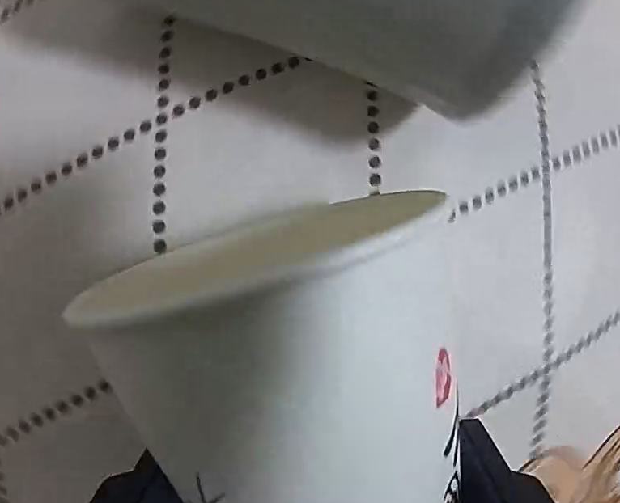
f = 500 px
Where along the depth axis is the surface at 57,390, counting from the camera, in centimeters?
12.3 centimeters.
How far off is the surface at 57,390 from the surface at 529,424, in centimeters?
14.6 centimeters.
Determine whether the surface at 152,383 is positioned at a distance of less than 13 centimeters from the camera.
Yes.
